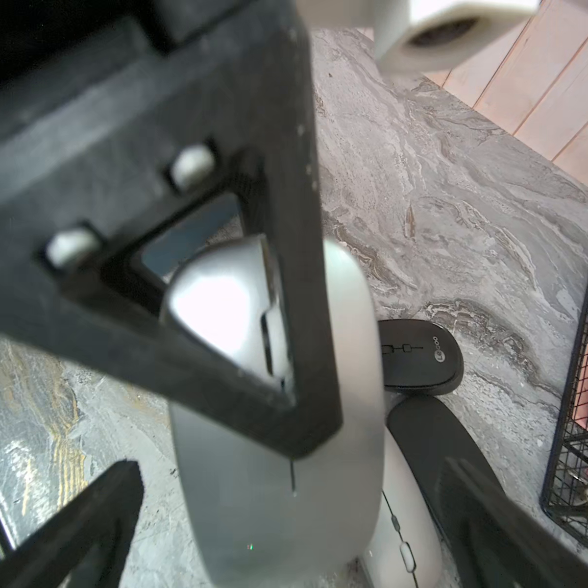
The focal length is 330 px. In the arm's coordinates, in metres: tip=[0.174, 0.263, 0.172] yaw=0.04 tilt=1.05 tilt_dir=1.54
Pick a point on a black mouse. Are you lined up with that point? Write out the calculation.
Black mouse: pixel (421, 350)
Going straight down, the gripper lands at: (265, 503)
Gap right in the image ~ 0.121 m
Gap up in the image ~ 0.101 m
Image right, in the arm's axes = (cos(yaw), sin(yaw)) = (cos(0.04), sin(0.04)) = (0.999, 0.040)
Image up, in the arm's axes = (-sin(yaw), cos(yaw)) = (-0.040, 0.999)
Move = gap right * image right + gap up * image up = 0.121 * (0.999, 0.040) + 0.101 * (-0.040, 0.999) = (0.117, 0.106) m
Goal = tip + move = (0.174, 0.263) + (0.117, 0.106) = (0.291, 0.369) m
Length of the move = sqrt(0.117**2 + 0.106**2) = 0.158 m
Lined up (within 0.02 m)? 0.158 >= 0.02, so no
